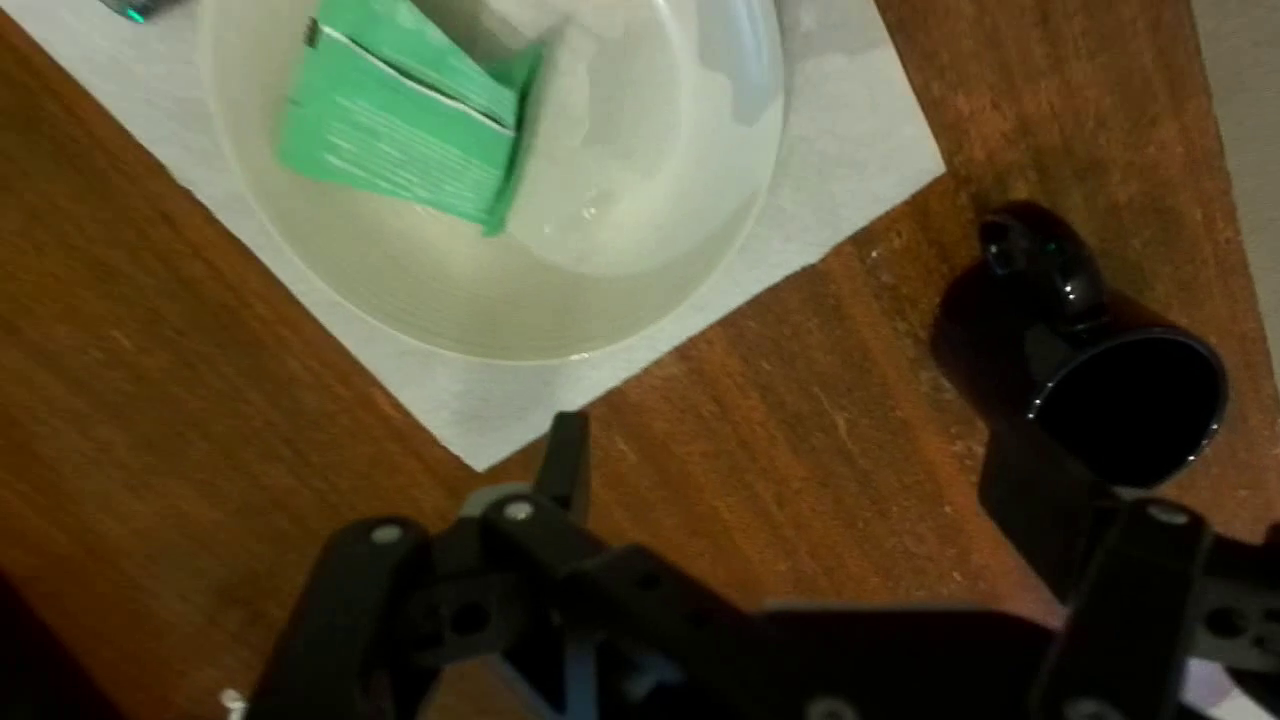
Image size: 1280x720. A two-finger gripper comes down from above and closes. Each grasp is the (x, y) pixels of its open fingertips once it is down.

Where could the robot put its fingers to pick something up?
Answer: [[990, 417], [1186, 319]]

